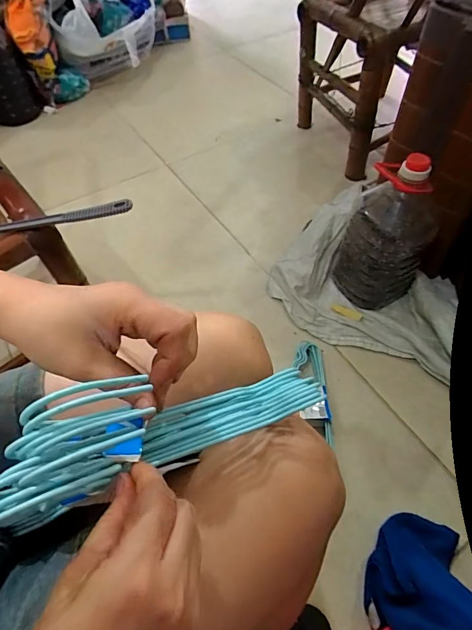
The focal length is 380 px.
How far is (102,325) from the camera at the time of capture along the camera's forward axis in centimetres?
21.9

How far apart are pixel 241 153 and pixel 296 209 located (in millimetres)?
359

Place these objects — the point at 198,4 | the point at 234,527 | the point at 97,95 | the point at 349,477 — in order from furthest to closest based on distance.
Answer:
the point at 198,4, the point at 97,95, the point at 349,477, the point at 234,527

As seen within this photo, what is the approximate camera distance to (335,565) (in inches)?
23.95

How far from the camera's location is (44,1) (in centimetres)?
125.2

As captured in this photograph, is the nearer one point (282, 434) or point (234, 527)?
point (234, 527)

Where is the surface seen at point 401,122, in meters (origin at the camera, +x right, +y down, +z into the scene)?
(0.342, -0.396, 0.788)

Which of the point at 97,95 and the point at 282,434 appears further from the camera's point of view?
the point at 97,95

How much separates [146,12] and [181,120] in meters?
0.46

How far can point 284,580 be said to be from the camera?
0.28m

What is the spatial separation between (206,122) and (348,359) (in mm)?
1024

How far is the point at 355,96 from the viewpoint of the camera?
107.0 centimetres

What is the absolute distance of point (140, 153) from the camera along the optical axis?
4.245ft

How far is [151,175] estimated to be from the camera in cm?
121.9

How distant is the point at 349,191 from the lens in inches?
41.88

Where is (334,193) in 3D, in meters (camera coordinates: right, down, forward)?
(0.295, -0.365, 1.146)

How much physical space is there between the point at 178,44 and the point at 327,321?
5.350 feet

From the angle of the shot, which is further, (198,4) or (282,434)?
(198,4)

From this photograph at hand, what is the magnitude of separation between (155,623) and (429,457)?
0.68 meters

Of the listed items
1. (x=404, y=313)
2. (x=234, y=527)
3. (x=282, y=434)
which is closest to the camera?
(x=234, y=527)

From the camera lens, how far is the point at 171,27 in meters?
1.70

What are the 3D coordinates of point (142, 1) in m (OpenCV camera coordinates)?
(-0.362, -1.209, 1.473)

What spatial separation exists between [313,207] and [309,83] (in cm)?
44.3
